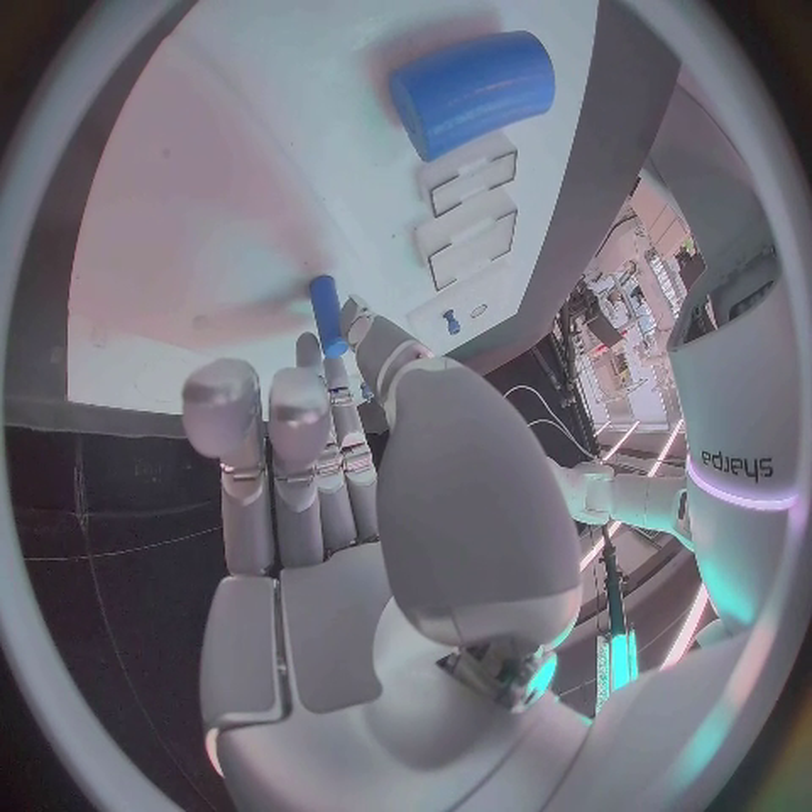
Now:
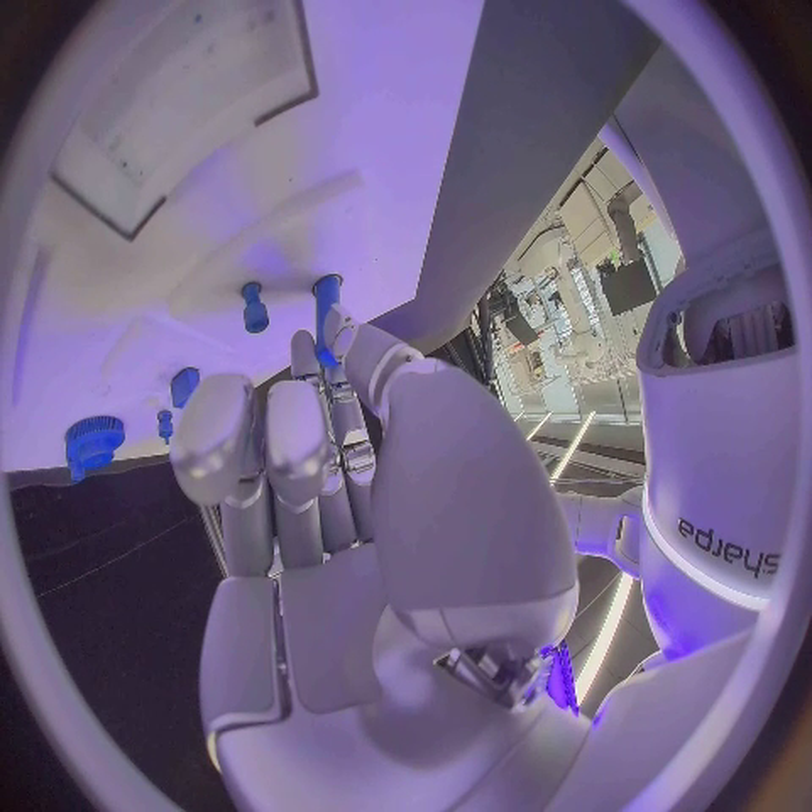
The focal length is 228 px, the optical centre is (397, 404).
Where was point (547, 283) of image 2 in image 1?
[627, 278]
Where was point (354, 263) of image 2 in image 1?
[490, 297]
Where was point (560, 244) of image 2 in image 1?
[635, 236]
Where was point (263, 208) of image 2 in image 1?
[464, 277]
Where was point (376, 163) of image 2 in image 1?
[509, 253]
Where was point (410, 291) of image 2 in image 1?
[513, 303]
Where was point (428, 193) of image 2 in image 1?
[530, 259]
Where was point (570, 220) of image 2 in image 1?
[642, 210]
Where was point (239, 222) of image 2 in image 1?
[453, 283]
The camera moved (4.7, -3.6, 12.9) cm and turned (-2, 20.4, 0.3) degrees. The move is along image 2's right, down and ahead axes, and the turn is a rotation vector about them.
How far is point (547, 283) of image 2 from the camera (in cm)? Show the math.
Same point in image 1: (627, 278)
Lens distortion: too large to triangulate
Depth ≈ 252.4 cm
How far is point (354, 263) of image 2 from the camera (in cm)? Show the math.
Same point in image 1: (490, 297)
Lens distortion: too large to triangulate
Depth ≈ 14.3 cm
